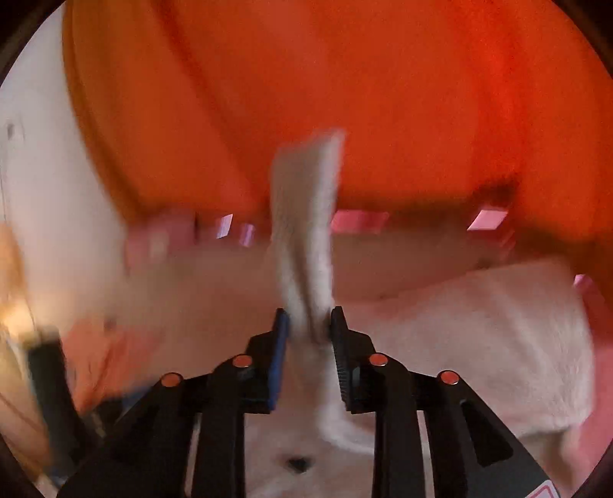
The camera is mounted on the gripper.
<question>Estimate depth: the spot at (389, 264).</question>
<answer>27.5 cm</answer>
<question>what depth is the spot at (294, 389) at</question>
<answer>19.4 cm</answer>
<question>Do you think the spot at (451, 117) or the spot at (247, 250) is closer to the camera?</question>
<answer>the spot at (451, 117)</answer>
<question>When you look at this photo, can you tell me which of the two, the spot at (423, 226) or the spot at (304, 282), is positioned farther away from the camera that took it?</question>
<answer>the spot at (423, 226)</answer>
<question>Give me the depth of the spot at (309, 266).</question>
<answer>12.5 cm</answer>
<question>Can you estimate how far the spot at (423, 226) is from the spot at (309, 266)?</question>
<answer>23.9 cm</answer>
